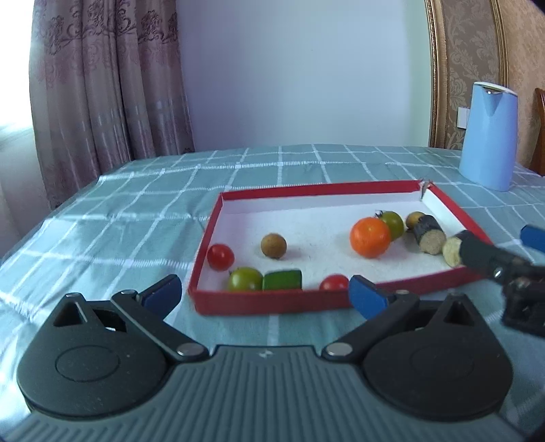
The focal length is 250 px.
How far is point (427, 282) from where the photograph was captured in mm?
184

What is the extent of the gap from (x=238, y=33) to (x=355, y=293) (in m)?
1.294

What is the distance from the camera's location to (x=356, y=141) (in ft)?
3.630

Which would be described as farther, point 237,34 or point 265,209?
point 237,34

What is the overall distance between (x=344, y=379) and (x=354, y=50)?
3.958 feet

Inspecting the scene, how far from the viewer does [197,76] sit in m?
1.171

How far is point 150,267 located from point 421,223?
0.316 m

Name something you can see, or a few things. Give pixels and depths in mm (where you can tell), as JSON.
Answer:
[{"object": "jug", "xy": [488, 135]}, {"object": "cloth", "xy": [136, 218], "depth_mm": 373}, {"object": "brown ball", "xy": [273, 245], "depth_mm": 259}, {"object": "orange fruit", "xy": [370, 237], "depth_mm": 248}, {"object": "green block", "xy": [283, 279], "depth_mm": 198}, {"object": "red-rimmed tray", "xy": [238, 303], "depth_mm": 191}]

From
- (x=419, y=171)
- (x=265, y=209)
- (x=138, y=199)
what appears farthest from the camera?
(x=419, y=171)

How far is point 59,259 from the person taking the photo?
0.279 metres

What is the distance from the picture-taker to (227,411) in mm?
40

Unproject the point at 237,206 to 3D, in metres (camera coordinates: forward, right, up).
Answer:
(0.355, -0.040, 0.012)

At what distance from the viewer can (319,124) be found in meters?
1.127

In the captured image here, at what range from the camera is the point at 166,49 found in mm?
1061

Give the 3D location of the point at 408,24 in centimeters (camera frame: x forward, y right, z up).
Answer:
(73.8, 62.4, 83.9)

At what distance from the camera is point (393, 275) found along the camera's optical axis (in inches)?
9.02

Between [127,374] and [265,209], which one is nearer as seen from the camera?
[127,374]

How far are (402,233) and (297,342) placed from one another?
0.181 meters
